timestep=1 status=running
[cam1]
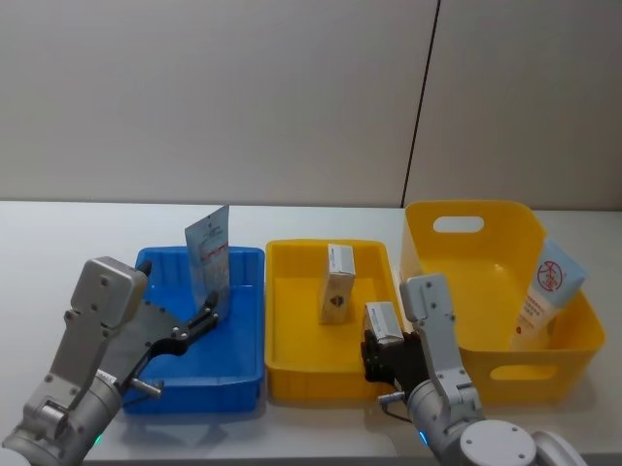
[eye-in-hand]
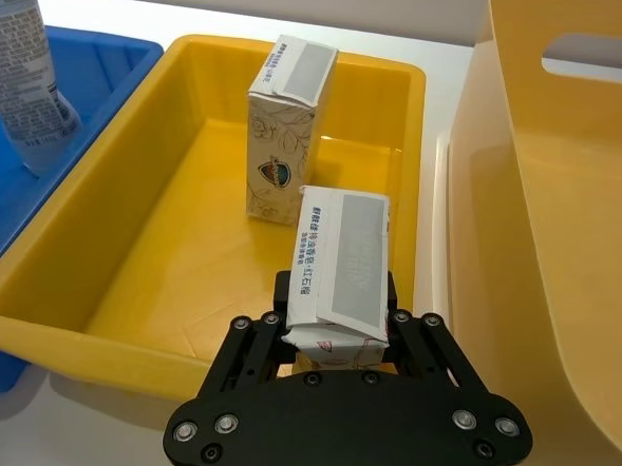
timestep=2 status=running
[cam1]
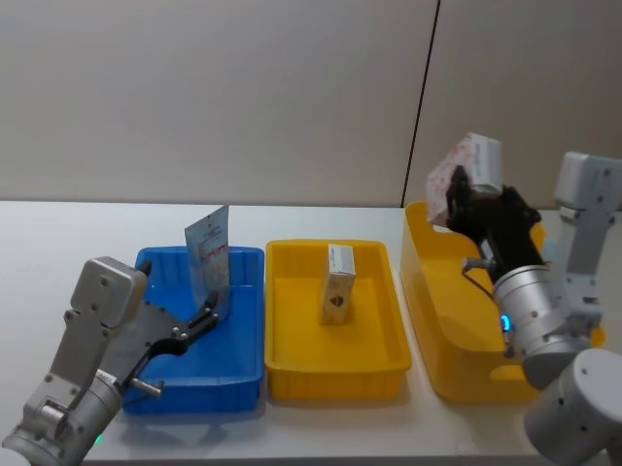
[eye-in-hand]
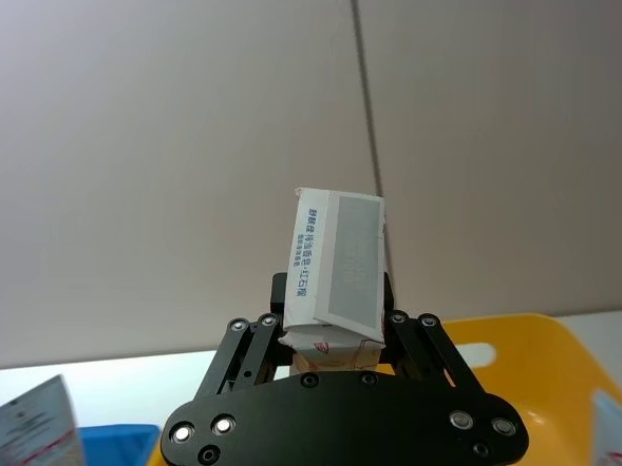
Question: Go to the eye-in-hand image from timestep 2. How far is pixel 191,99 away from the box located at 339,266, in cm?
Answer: 37.8 cm

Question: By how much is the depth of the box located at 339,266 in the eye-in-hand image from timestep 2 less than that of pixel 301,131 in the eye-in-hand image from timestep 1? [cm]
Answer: 5.5 cm

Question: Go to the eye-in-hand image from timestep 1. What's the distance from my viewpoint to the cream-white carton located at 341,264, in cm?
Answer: 15.3 cm

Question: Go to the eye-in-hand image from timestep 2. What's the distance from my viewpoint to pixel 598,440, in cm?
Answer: 23.5 cm

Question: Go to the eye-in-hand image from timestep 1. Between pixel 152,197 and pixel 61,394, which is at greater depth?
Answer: Pixel 152,197

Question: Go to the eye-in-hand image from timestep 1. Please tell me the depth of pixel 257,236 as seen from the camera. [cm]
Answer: 26.2 cm

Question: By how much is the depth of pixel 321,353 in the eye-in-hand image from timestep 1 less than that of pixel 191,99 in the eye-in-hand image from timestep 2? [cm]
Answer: 31.5 cm

